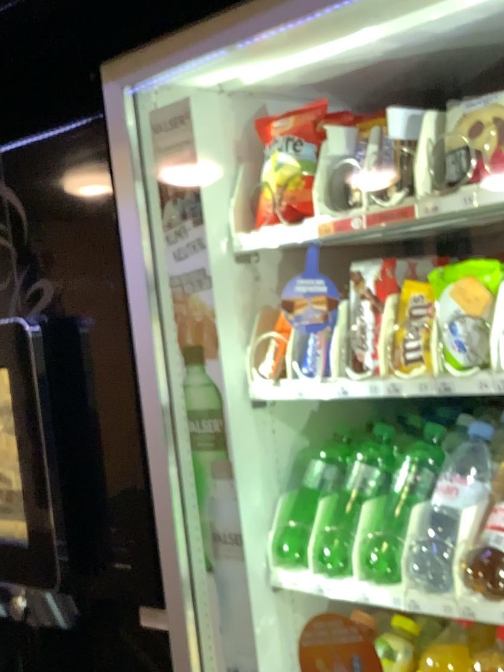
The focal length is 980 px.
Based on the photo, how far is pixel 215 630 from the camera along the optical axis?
4.18 ft

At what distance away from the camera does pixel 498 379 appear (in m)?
1.12

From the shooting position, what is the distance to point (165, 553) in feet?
4.35

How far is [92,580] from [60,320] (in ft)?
1.29

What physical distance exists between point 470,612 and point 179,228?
0.60 meters

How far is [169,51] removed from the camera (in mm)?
1194

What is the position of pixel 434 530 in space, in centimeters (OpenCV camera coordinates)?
(24, 25, 126)

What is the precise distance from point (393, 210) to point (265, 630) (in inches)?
24.6

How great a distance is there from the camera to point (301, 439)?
1.47m

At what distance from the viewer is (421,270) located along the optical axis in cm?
135

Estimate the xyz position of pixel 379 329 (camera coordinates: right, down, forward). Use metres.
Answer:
(0.16, -0.01, 1.25)

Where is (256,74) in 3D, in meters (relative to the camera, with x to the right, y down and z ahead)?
(0.01, -0.32, 1.23)

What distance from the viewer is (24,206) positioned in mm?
1504

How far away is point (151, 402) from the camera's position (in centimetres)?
128

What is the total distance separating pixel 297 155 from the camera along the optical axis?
1.36 meters
